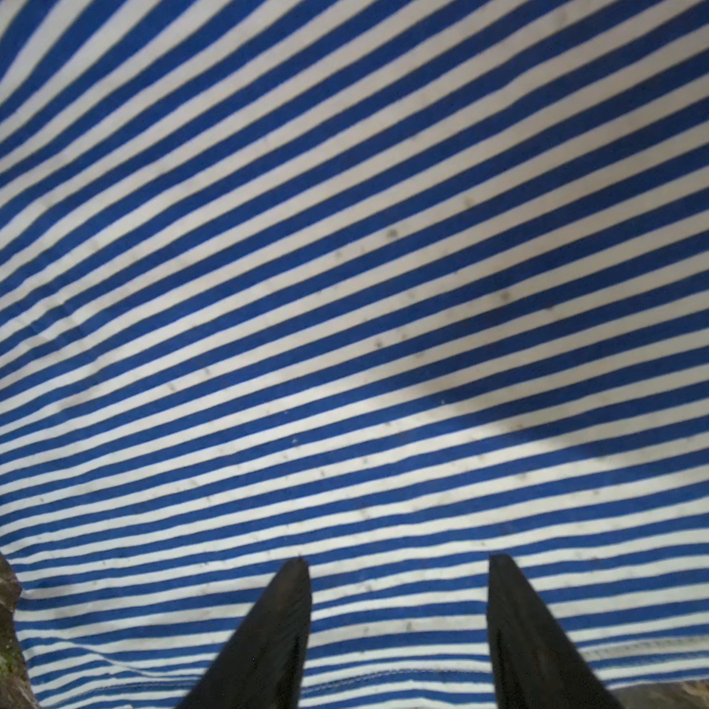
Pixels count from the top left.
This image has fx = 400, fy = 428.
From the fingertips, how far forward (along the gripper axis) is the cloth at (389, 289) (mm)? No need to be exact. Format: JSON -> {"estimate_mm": 57}
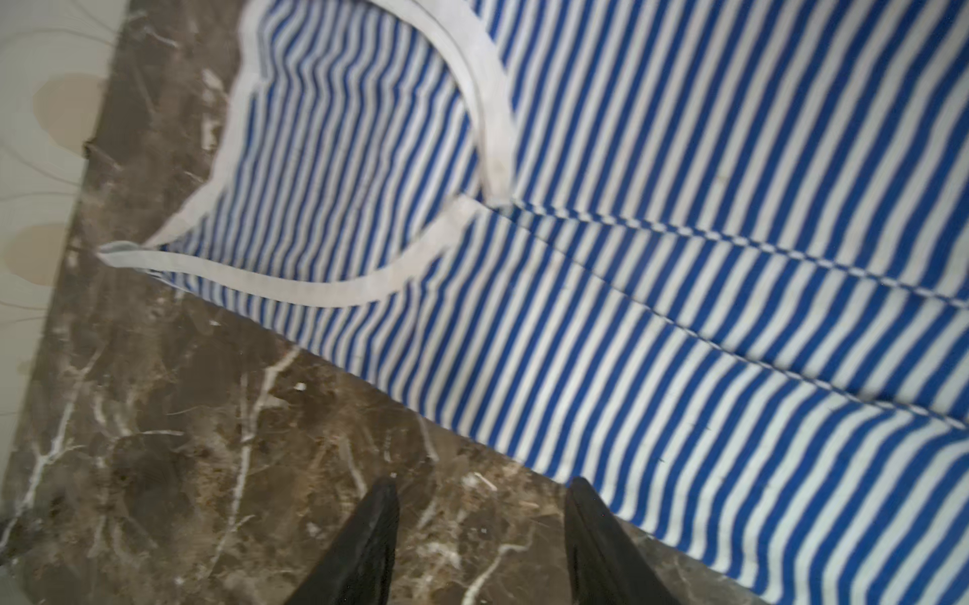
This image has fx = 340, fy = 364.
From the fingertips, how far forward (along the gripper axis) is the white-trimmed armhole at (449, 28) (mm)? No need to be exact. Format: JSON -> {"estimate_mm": 124}
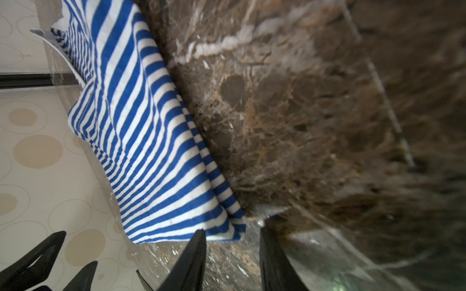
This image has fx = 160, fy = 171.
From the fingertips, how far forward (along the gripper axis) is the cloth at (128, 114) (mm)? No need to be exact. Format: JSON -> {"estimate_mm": 65}
